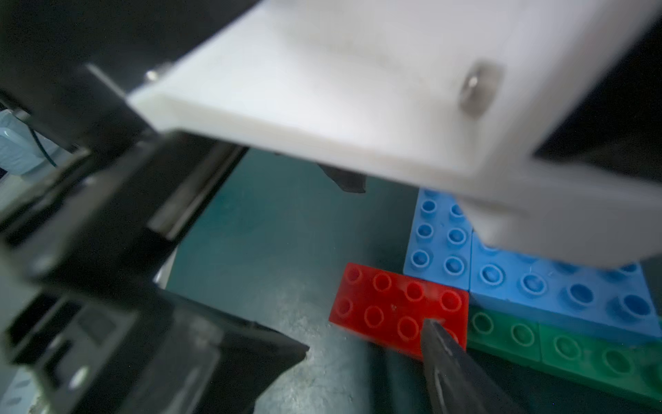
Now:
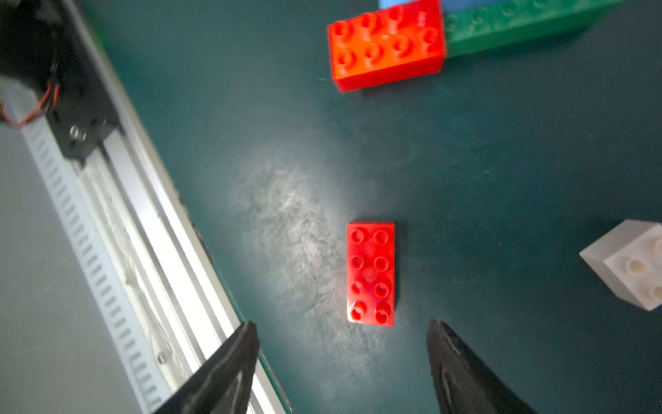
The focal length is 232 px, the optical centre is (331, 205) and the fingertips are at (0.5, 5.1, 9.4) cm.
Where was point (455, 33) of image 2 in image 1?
[487, 338]
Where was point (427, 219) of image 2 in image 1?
out of view
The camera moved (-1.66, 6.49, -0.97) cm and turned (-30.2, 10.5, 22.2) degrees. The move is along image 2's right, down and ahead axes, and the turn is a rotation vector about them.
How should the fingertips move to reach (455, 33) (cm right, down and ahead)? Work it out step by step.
Match in image 1: (487, 338)
Lens distortion: small, but non-square pixels can throw off triangulation
Depth ≈ 14.3 cm
Right of the camera ≈ 7.6 cm
Down from the camera ≈ -9.9 cm
Offset = (right, down, depth) − fingertips = (7.6, -9.9, 14.3) − (0.5, 5.1, 9.4) = (7.1, -15.0, 4.9) cm
Is that point where the fingertips would close? no
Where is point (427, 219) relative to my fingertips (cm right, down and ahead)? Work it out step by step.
Match in image 1: out of view, so can't triangulate
Depth ≈ 16.9 cm
Right of the camera = (x − centre x) × depth / focal length = (427 − 331) × 16.9 / 232 = 7.0 cm
Down from the camera = (y − centre y) × depth / focal length = (219 − 205) × 16.9 / 232 = 1.0 cm
Offset = (right, down, depth) − fingertips = (7.0, 1.0, 16.9) − (0.5, 5.1, 9.4) = (6.5, -4.1, 7.5) cm
Is that point where the fingertips would close? no
